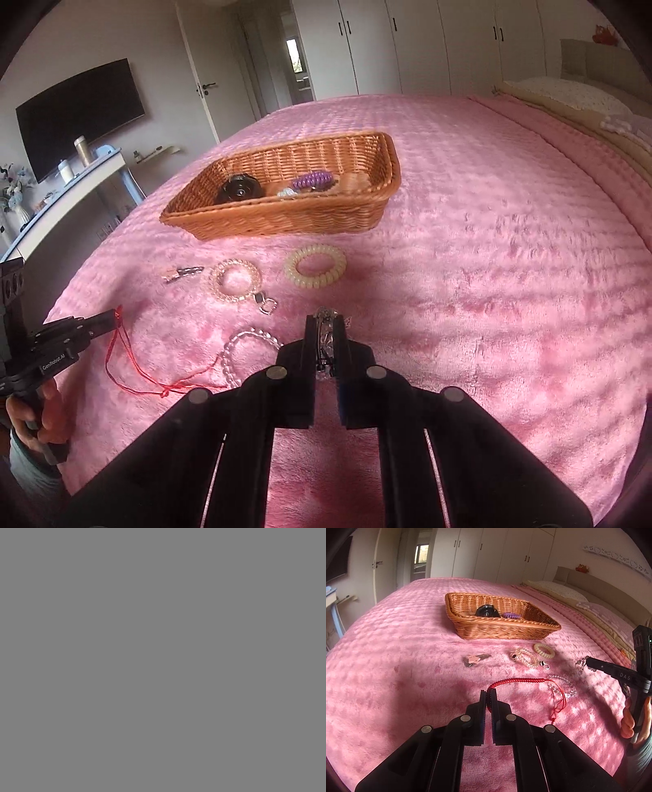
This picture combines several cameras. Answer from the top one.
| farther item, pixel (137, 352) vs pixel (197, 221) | pixel (197, 221) |
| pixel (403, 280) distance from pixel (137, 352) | 262 mm |
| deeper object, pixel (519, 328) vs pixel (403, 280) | pixel (403, 280) |
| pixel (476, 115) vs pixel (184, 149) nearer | pixel (476, 115) |
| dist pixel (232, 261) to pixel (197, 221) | 60 mm |
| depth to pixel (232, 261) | 261 mm |
